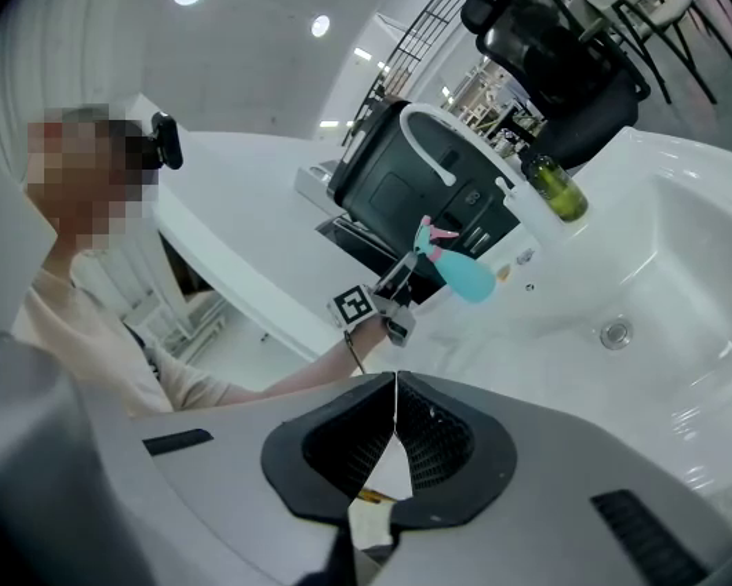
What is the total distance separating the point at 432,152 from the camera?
2.009 ft

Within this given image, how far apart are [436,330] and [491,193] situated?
0.541m

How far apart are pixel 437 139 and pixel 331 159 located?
97.54 inches

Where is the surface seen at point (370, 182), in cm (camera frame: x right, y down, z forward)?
(0.8, -42.0, 73.5)

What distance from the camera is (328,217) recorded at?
210.5cm

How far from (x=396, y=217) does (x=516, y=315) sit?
1.955ft

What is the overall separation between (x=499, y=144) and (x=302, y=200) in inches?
73.50

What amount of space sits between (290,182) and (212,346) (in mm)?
2938

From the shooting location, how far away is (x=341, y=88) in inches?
159.36

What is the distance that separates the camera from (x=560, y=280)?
240 mm

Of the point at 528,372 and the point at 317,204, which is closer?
the point at 528,372

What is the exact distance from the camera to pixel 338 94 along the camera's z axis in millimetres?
4144

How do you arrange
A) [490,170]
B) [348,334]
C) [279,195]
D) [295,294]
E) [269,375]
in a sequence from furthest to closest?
[269,375]
[279,195]
[490,170]
[295,294]
[348,334]

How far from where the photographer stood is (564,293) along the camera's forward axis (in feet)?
0.747

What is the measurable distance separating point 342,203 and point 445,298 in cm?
60.5

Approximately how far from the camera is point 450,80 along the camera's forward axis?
3.305 metres

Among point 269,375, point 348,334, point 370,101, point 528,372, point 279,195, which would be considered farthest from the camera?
point 370,101

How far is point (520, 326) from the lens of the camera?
0.279m

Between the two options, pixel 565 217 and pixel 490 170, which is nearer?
pixel 565 217

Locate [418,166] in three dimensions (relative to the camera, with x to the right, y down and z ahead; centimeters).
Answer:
(17.8, -45.1, 64.6)

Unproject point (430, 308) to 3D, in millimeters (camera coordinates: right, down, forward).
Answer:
(172, 42, 540)

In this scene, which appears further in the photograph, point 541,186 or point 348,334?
point 348,334

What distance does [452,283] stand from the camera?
0.400 meters
